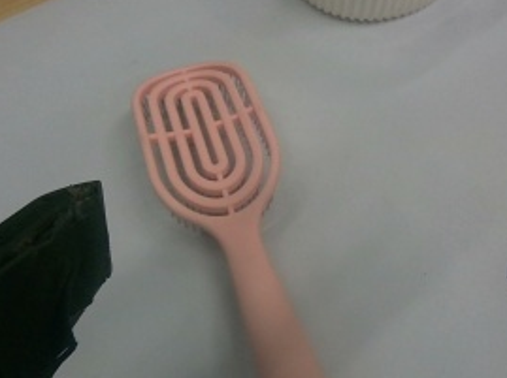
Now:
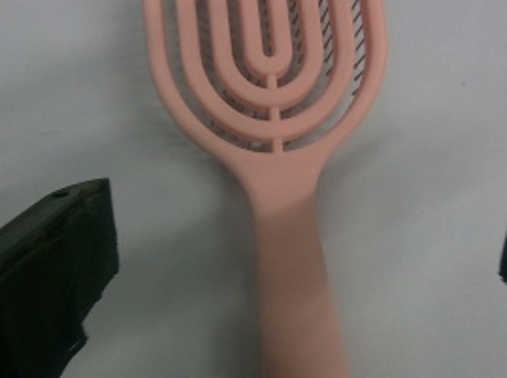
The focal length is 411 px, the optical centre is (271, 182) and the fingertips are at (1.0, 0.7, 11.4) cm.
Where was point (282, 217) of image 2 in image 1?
[241, 249]
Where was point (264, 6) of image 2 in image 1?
[208, 141]
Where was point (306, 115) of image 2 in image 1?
[242, 189]
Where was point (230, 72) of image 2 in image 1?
[195, 176]
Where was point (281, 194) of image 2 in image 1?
[238, 236]
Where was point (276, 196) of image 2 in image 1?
[235, 238]
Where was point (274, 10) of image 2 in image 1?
[213, 141]
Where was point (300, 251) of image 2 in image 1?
[256, 266]
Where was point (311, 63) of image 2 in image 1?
[240, 163]
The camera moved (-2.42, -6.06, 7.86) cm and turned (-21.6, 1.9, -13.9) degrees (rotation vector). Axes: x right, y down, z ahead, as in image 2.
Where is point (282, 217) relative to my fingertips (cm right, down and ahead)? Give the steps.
In image 1: (241, 249)
Lens distortion: small
With the camera's turn undone = (241, 249) rotated by (21.6, -1.9, 13.9) degrees = (230, 82)
Shift in y = 82 - 217 = -135 px
Pixels from centre = 82 - 182 = -100 px
Depth = (focal length × move down - pixels from centre × move ahead) / shift = (411 × (-6.06) - (-100) × 7.86) / (-135) = (-2490.66 - (-786)) / (-135) = -1704.66 / (-135) = 12.6 cm
Right of the camera = (x - centre x) × depth / focal length = (282 - 271) × 12.6 / 411 = 0.3 cm
Down from the camera = (y - centre y) × depth / focal length = (217 - 182) × 12.6 / 411 = 1.1 cm
From the fingertips = (right, down, depth) - fingertips = (0.3, 1.1, 12.6) - (1.0, 0.7, 11.4) = (-0.7, 0.4, 1.2) cm
If I closed now, would that point be between the fingertips? maybe
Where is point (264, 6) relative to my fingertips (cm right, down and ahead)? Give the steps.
In image 1: (208, 141)
Lens distortion: small
With the camera's turn undone = (208, 141) rotated by (21.6, -1.9, 13.9) degrees = (219, -48)
Shift in y = -48 - 6 = -54 px
Pixels from centre = -48 - 182 = -230 px
Depth = (focal length × move down - pixels from centre × move ahead) / shift = (411 × (-6.06) - (-230) × 7.86) / (-54) = (-2490.66 - (-1807.8)) / (-54) = -682.86 / (-54) = 12.6 cm
Right of the camera = (x - centre x) × depth / focal length = (264 - 271) × 12.6 / 411 = -0.2 cm
Down from the camera = (y - centre y) × depth / focal length = (6 - 182) × 12.6 / 411 = -5.4 cm
From the fingertips = (right, down, depth) - fingertips = (-0.2, -5.4, 12.6) - (1.0, 0.7, 11.4) = (-1.2, -6.1, 1.2) cm
If I closed now, would that point be between the fingertips? no
